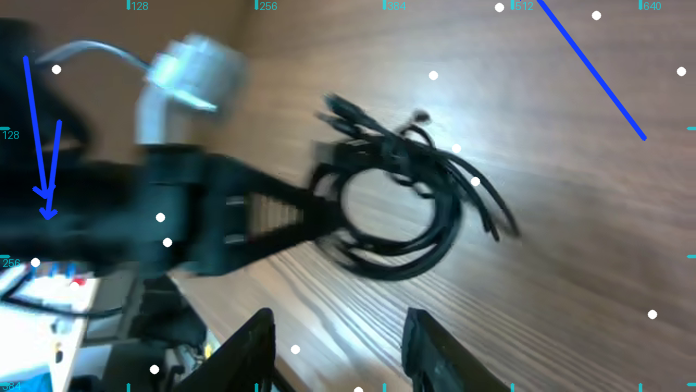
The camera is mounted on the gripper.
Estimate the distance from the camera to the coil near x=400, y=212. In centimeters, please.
40.4

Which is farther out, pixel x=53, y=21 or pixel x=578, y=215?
pixel x=53, y=21

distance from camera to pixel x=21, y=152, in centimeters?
17.1

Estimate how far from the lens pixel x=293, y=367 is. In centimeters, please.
48.2

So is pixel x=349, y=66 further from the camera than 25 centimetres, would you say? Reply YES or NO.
YES

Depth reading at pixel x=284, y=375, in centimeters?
49.2

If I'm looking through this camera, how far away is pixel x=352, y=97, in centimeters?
49.4

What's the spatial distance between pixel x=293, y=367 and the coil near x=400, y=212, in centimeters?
26.7

